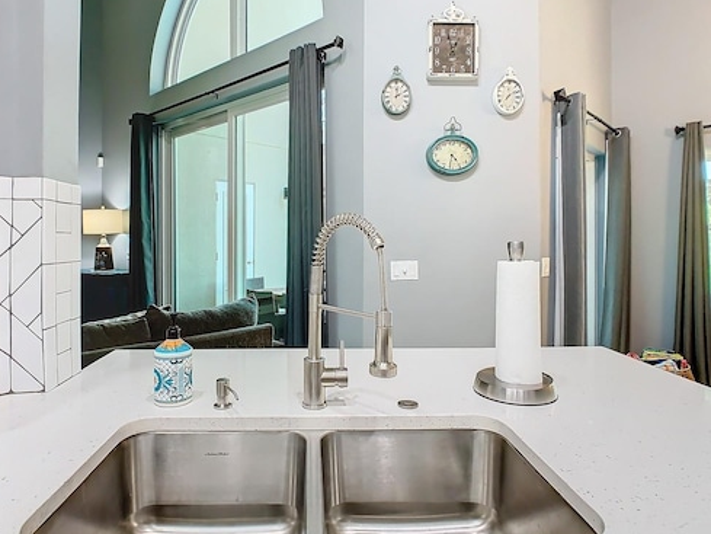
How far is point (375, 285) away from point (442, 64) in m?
1.24

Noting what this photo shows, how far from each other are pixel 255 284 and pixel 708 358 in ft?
11.2

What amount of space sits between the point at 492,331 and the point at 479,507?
1.68m

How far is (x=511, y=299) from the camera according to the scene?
102cm

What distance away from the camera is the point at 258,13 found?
3332 millimetres

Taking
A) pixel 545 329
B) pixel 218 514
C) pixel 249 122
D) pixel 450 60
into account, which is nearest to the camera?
pixel 218 514

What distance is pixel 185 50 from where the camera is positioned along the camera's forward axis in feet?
13.3

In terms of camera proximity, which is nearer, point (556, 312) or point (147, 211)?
point (556, 312)

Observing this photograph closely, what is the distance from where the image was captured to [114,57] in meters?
4.45

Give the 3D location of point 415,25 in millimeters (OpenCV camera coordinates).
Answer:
(315, -1303, 2393)

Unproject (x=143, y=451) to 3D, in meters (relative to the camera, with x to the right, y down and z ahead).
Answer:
(-0.41, 0.36, 0.86)

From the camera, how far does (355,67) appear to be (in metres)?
2.48

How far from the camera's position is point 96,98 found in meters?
4.63

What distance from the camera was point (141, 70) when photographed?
4169 mm

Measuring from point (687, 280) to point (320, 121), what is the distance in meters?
2.98

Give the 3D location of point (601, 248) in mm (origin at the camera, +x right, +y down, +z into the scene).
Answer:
(1949, -162, 3795)

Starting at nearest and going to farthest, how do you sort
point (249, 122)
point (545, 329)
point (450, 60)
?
point (450, 60) < point (545, 329) < point (249, 122)

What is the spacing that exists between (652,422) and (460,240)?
1614mm

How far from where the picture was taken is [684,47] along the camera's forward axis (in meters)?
3.66

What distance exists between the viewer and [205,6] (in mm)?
3810

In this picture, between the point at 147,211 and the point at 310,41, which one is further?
the point at 147,211

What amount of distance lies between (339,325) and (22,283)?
1.88 meters

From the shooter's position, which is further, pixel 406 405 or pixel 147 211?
pixel 147 211
